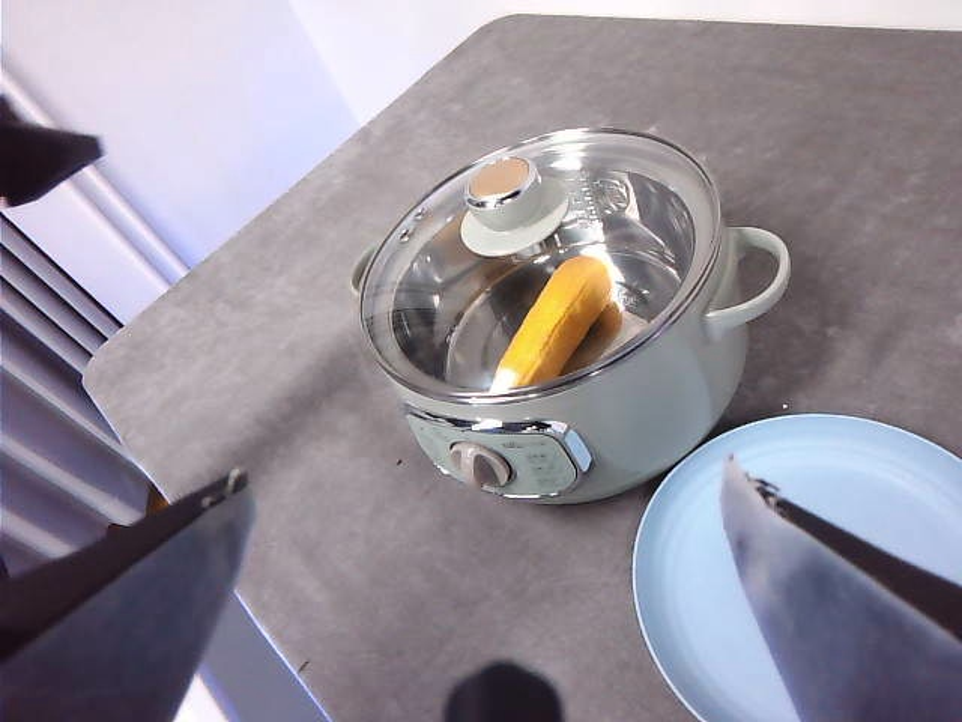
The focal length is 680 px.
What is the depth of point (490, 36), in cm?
100.6
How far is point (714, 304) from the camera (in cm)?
37.4
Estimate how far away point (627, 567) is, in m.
0.420
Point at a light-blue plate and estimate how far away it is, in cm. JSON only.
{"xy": [869, 477], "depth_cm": 39.8}
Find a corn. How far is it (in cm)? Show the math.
Location: (576, 294)
Edges: (527, 313), (576, 346)
Span in the image = √((576 - 527)² + (346 - 313)²) = 59 px
Physical span ≈ 4.0 cm
Distance = focal length × physical span / span in the image = 680 × 4.0 / 59 = 46.1 cm
